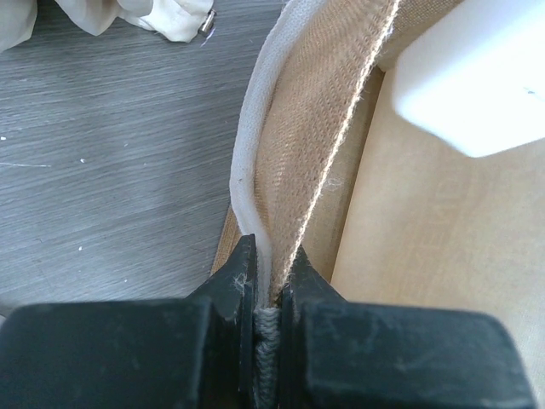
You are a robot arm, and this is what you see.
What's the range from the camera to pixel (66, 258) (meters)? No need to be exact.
0.27 m
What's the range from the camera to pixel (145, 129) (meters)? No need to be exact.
0.29 m
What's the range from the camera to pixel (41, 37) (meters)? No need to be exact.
0.26 m
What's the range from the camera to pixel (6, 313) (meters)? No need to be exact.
0.26 m
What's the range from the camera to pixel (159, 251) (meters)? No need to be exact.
0.30 m
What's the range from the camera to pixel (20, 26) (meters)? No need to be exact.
0.22 m
